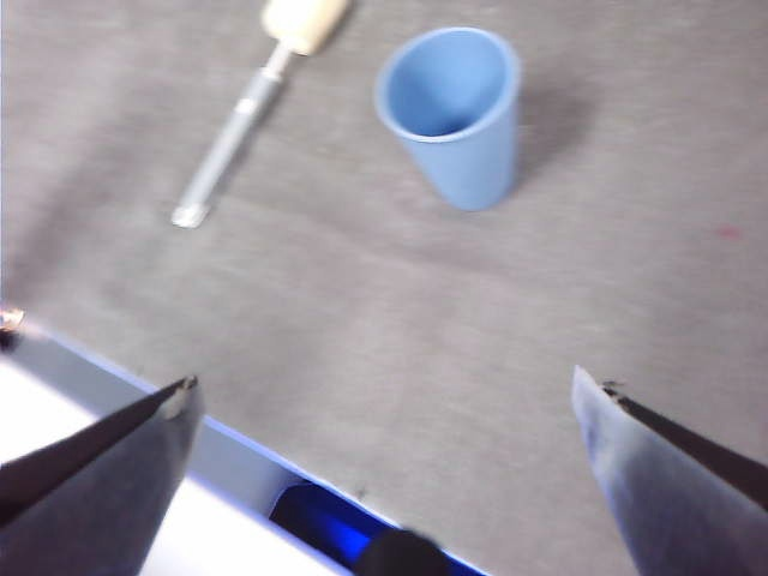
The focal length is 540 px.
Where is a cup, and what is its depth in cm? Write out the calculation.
Pixel: (449, 87)
Opposite edges: (441, 196), (451, 28)
Size in the image = sqrt((451 - 441)^2 + (196 - 28)^2) = 168 px
True size ≈ 10.6 cm
Distance = focal length * true size / size in the image = 540 * 10.6 / 168 = 34.1 cm
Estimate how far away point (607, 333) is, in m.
0.342
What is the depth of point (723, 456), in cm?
9.4
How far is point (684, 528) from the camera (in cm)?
9.4
